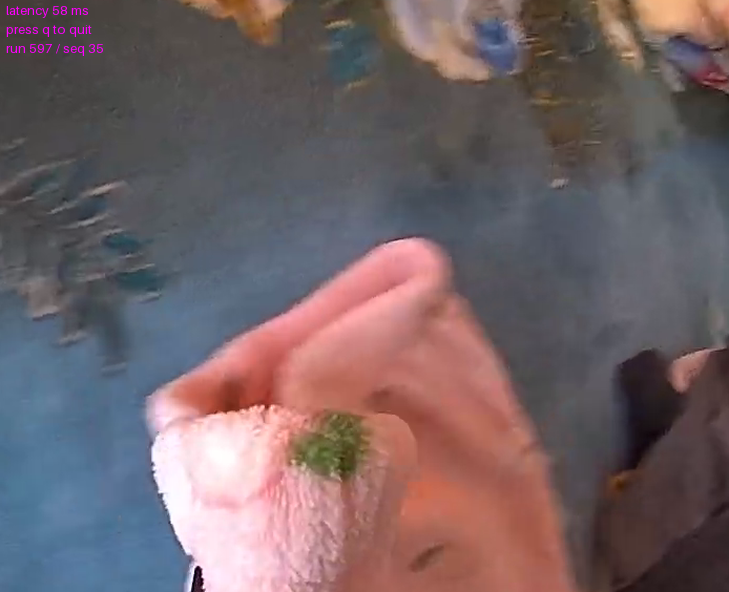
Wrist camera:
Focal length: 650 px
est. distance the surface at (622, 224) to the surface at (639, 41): 303 mm.
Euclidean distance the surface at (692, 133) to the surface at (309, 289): 753 mm.
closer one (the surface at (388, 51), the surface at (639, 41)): The surface at (388, 51).
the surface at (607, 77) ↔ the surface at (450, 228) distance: 362 mm.
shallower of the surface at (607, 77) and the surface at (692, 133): The surface at (607, 77).
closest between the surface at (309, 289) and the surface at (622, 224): The surface at (309, 289).
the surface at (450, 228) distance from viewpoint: 385 mm.
